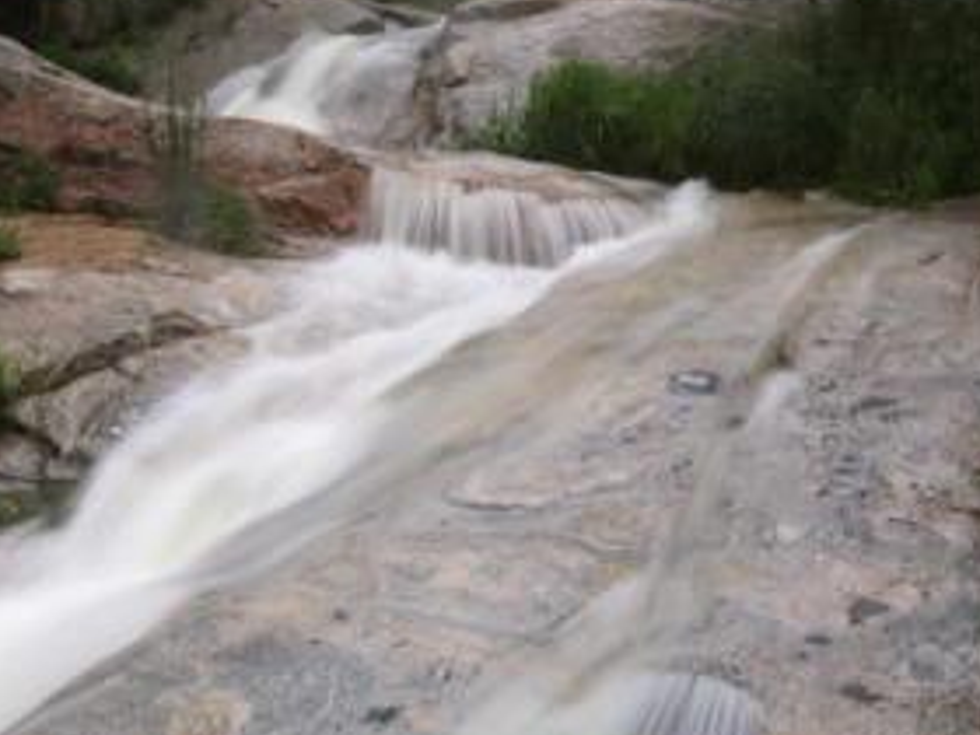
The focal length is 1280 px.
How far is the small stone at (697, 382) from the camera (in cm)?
594.1
